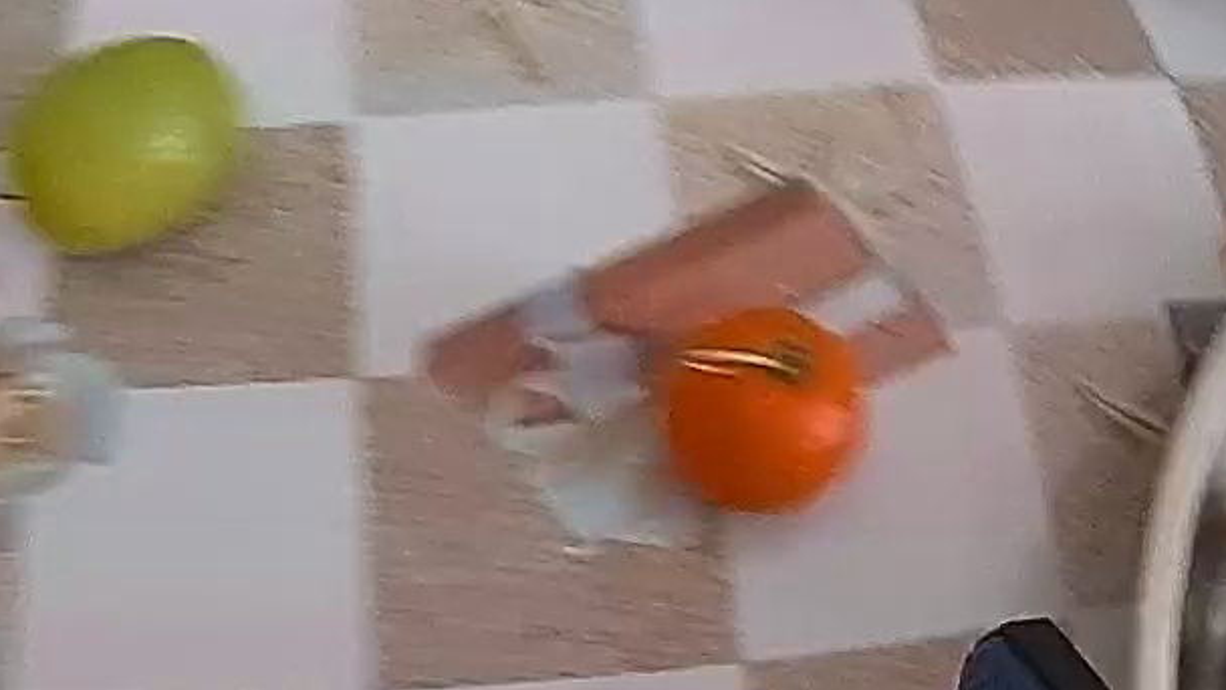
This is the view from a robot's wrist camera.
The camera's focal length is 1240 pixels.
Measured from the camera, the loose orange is twenty centimetres away.
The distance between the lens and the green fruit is twenty-three centimetres.
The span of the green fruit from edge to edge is five centimetres.
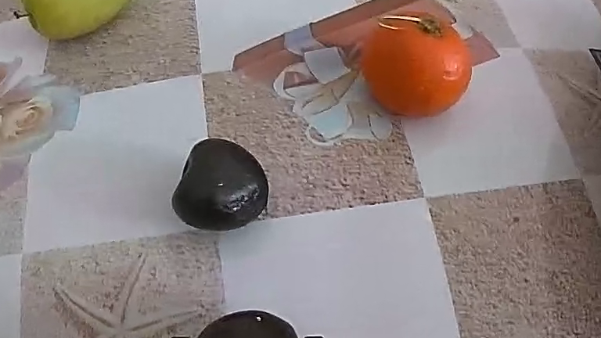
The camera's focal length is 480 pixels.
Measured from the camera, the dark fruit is thirteen centimetres away.
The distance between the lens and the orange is thirteen centimetres.
